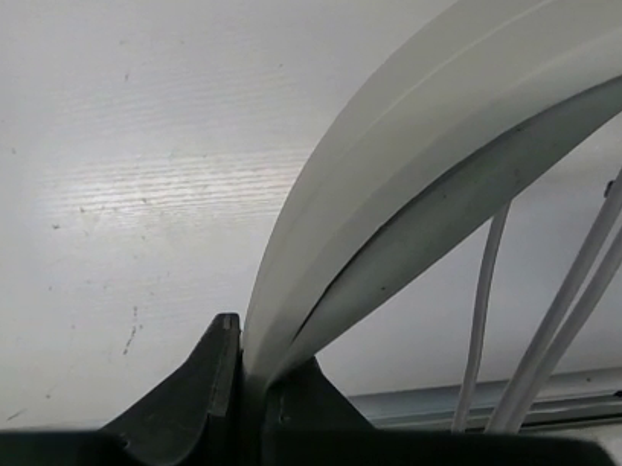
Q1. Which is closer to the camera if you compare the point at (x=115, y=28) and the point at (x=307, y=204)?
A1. The point at (x=307, y=204).

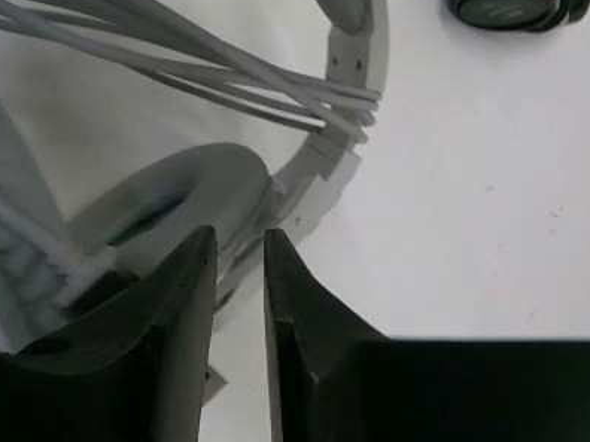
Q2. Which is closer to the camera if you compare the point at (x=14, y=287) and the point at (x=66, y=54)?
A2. The point at (x=14, y=287).

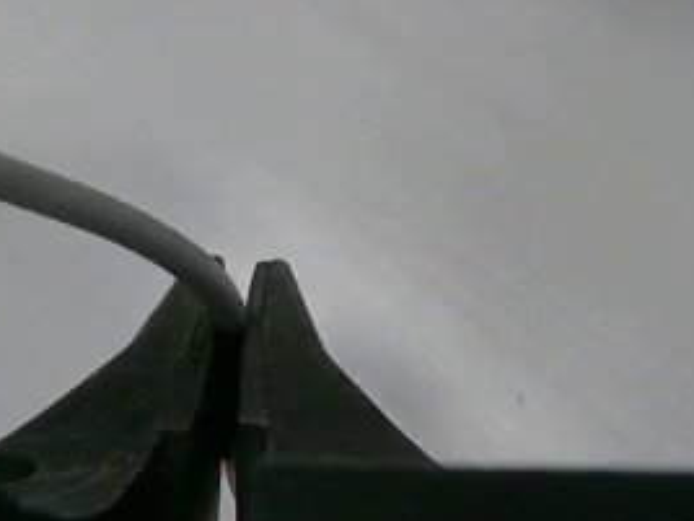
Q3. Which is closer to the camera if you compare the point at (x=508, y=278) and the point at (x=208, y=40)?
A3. The point at (x=508, y=278).

